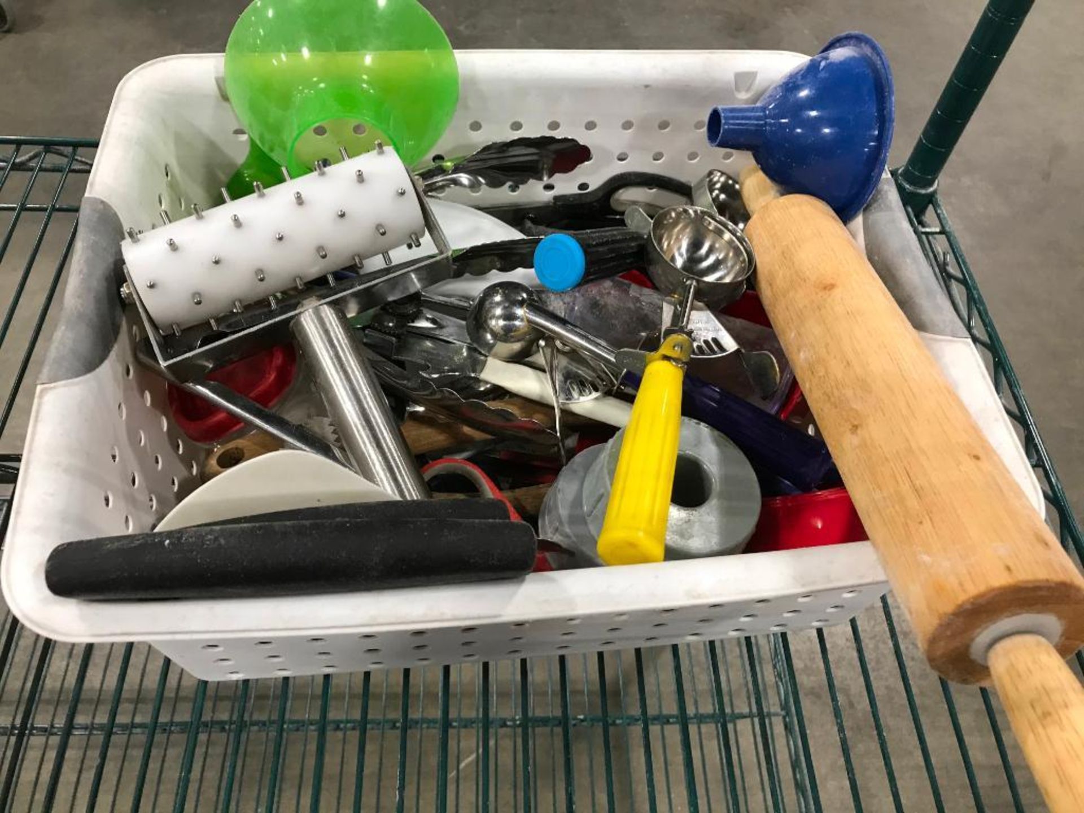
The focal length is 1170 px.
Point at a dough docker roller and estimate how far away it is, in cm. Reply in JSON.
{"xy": [287, 262], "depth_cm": 64.7}
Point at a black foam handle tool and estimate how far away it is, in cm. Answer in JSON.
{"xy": [288, 557], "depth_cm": 49.6}
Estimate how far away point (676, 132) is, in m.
0.787
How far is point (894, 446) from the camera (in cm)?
50.3
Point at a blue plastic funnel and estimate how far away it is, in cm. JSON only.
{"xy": [821, 125], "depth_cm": 67.5}
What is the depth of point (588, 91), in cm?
75.3
